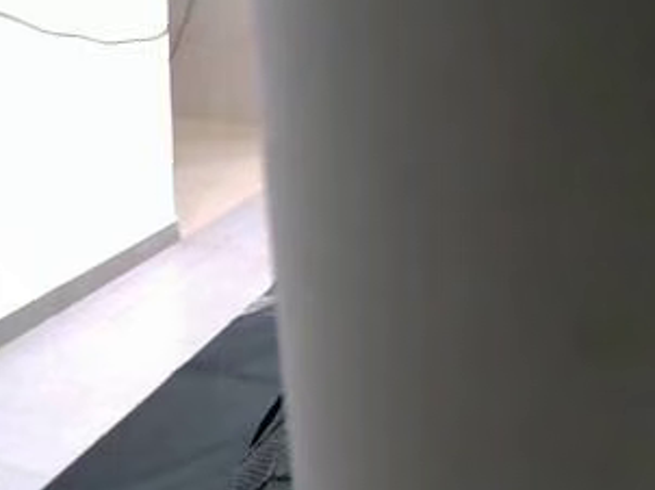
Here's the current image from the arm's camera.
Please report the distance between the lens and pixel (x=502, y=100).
4.6 cm
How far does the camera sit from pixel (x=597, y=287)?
4.6 cm
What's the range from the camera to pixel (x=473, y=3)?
4.5 cm
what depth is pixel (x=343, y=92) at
4.9 cm
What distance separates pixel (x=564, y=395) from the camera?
4.9 cm
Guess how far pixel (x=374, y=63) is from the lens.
4.8 cm
